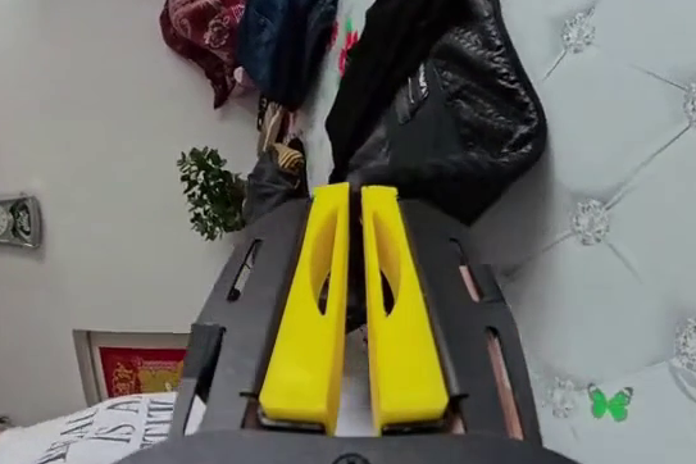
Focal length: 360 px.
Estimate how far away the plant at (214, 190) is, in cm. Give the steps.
Actual size ≈ 35.4 cm
Endpoints: (205, 148), (224, 233)
Size in the image = √((224 - 205)² + (233 - 148)²) = 87 px
Depth = focal length × actual size / size in the image = 360 × 35.4 / 87 = 146.5 cm
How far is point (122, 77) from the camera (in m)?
1.68
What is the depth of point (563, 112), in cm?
24.1
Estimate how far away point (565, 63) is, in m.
0.24
